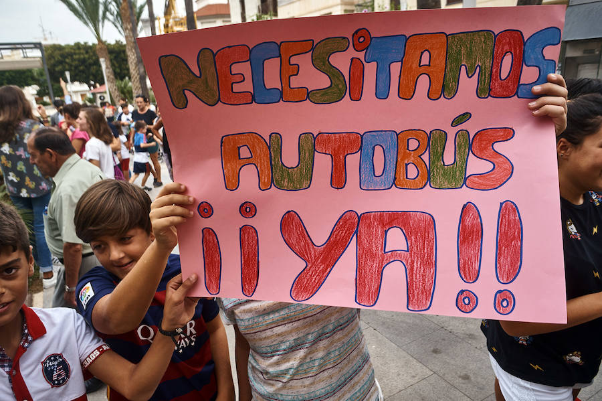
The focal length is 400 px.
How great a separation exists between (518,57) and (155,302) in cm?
118

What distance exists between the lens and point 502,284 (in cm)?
96

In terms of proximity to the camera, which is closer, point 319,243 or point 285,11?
point 319,243

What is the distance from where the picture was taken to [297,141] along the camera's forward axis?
3.32 ft

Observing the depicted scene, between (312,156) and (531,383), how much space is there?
1.16m

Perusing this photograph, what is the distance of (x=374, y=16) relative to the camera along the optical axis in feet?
2.96

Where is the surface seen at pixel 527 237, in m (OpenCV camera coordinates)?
(0.53, 0.09, 0.95)

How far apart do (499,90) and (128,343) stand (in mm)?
1200

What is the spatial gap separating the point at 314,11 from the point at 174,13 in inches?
462

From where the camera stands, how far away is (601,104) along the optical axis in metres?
1.29

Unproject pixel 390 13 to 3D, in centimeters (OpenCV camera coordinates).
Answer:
(20, -43, 92)

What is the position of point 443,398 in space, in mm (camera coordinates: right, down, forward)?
(849, 1178, 2398)

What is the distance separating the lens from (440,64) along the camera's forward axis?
3.08ft

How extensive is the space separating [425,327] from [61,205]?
269 cm

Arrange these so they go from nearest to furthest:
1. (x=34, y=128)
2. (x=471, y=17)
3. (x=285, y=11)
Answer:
1. (x=471, y=17)
2. (x=34, y=128)
3. (x=285, y=11)

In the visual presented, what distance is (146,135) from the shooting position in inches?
302

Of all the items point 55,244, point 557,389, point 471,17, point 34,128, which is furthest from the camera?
point 34,128

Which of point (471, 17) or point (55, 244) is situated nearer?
point (471, 17)

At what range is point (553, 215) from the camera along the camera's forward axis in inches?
36.5

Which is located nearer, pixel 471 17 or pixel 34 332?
pixel 471 17

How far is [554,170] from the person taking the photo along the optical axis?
0.92 m

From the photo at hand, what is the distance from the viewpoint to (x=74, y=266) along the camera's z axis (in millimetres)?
2541

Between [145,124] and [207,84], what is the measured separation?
756cm
